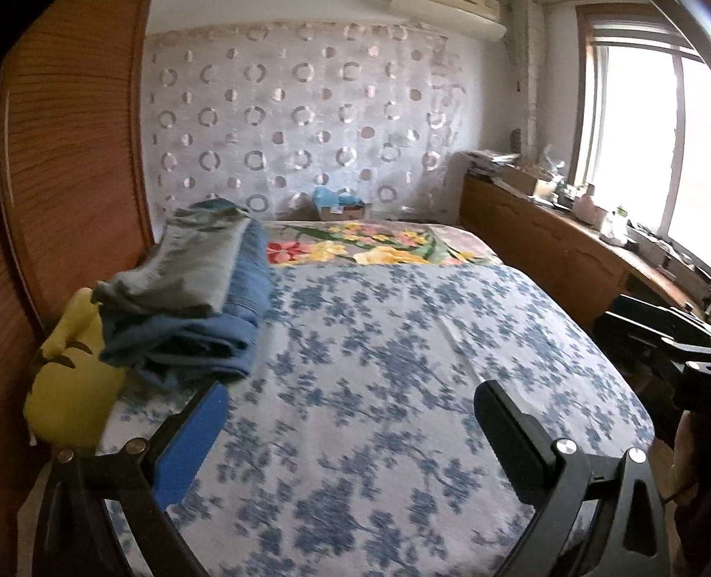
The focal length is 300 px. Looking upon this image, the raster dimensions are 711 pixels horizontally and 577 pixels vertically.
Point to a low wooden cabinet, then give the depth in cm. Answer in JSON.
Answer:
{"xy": [549, 248], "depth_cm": 139.1}

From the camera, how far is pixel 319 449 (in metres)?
0.215

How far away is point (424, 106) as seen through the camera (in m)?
1.742

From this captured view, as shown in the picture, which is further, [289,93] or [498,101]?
[498,101]

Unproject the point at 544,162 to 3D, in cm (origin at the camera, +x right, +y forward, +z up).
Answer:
(128.6, 159.3, 87.1)

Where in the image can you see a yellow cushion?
[71,378]

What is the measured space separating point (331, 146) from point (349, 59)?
0.642m

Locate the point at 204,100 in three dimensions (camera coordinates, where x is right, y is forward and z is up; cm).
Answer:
(-96.2, 146.3, 124.0)

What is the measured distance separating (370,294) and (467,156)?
2024 mm

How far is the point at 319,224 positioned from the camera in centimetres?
135.1

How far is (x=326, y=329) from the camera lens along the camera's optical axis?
34.9 centimetres

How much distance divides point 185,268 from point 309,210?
1826 millimetres

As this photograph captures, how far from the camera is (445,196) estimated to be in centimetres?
209.5

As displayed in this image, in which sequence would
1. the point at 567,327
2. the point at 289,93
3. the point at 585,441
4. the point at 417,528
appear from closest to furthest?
1. the point at 417,528
2. the point at 585,441
3. the point at 567,327
4. the point at 289,93

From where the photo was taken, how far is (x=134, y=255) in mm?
898

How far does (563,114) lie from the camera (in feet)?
4.502

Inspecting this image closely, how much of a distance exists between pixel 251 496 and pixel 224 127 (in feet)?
6.632

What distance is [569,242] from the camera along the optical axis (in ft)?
4.092

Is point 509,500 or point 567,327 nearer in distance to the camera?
point 509,500

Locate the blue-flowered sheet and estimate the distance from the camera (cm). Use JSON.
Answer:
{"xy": [406, 364], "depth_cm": 30.8}
